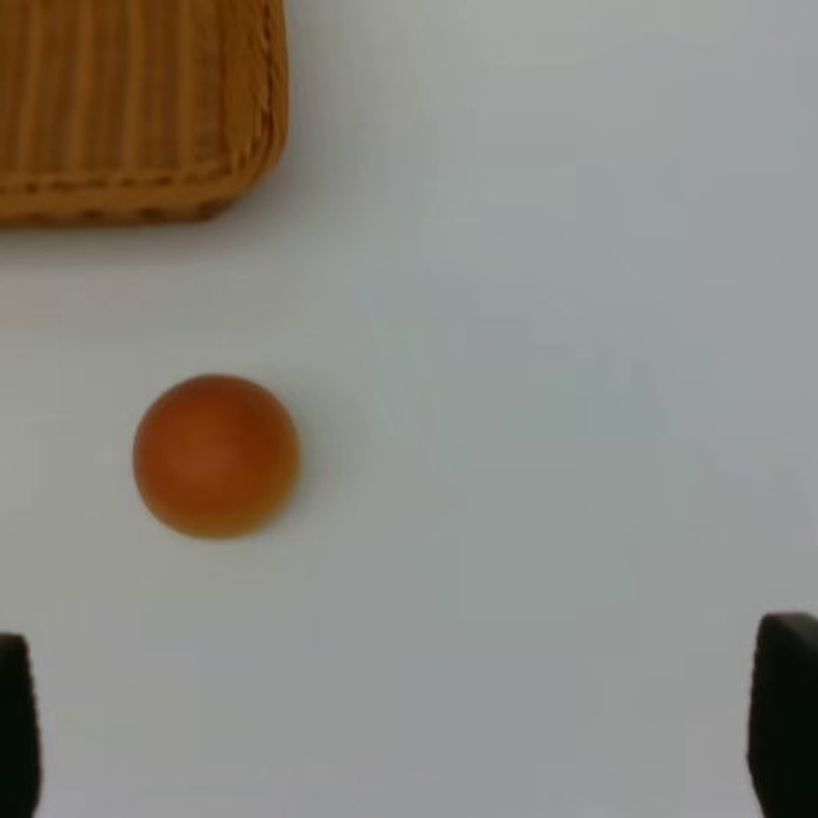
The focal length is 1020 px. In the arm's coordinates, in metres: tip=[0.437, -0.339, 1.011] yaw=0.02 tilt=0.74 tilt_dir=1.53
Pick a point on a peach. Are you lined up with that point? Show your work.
Peach: pixel (217, 454)
Spot straight below the gripper: (330, 754)
Gap right in the picture ≈ -0.042 m
Gap up in the picture ≈ 0.104 m
Picture right, in the arm's axes = (cos(yaw), sin(yaw)) = (cos(0.02), sin(0.02)) = (1.000, 0.020)
Picture up, in the arm's axes = (-sin(yaw), cos(yaw)) = (-0.020, 1.000)
Move = gap right × picture right + gap up × picture up = -0.042 × (1.000, 0.020) + 0.104 × (-0.020, 1.000) = (-0.044, 0.103) m
New position = tip + move = (0.437, -0.339) + (-0.044, 0.103) = (0.393, -0.236) m
Distance to move = √((-0.044)² + 0.103²) = 0.112 m
Lined up (within 0.02 m)? 0.112 ≥ 0.02, so no
